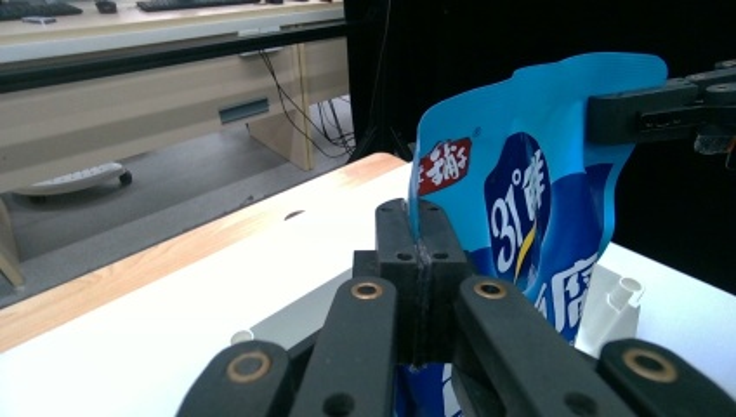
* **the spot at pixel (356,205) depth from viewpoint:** 561mm
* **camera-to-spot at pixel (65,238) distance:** 1434mm
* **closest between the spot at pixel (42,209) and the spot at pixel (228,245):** the spot at pixel (228,245)
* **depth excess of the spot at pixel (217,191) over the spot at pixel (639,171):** 593mm
